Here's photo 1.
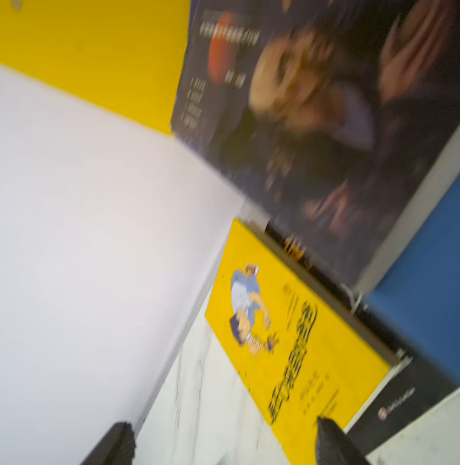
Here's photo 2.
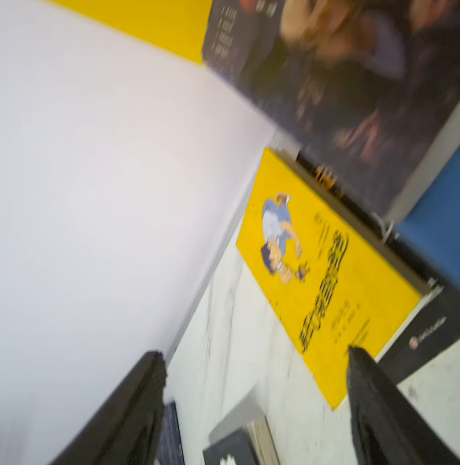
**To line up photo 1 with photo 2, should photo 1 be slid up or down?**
up

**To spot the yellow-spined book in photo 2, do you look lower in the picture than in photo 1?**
no

